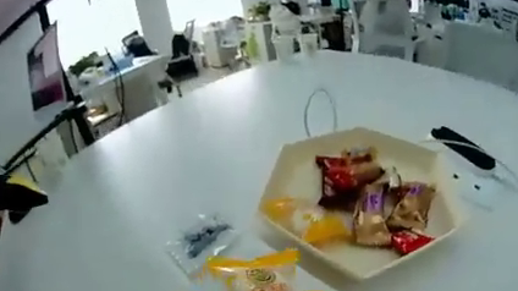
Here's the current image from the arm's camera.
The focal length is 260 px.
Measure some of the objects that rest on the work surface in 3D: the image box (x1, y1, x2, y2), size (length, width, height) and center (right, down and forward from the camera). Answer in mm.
clear plastic packet: [263, 198, 352, 245]; [78, 44, 31]; [45, 72, 228] mm

